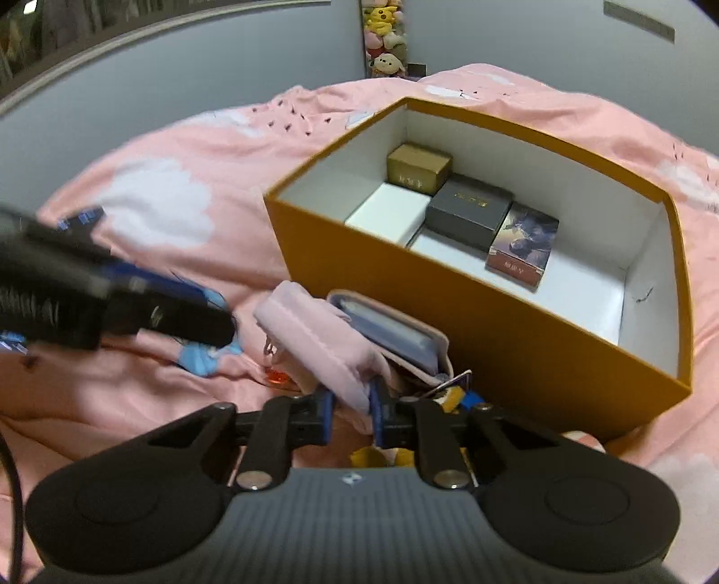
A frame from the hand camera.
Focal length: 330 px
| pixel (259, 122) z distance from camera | 511mm |
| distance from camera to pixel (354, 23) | 1481mm |
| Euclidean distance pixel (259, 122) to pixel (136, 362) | 475mm |
